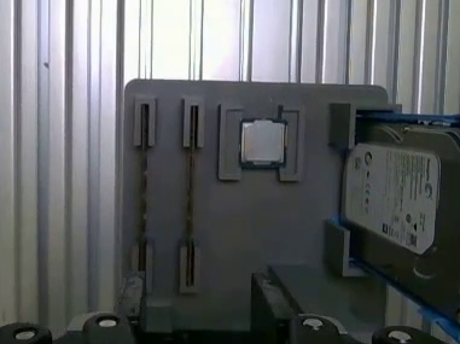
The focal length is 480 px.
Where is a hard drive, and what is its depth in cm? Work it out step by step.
Location: (425, 216)
Endpoints: (414, 299), (440, 119)
Span in the image = √((440 − 414)² + (299 − 119)²) = 182 px
True span ≈ 10.5 cm
Depth = focal length × true span / span in the image = 480 × 10.5 / 182 = 27.7 cm
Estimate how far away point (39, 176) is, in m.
0.38
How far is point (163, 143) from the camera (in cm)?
36.5
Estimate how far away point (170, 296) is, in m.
0.38
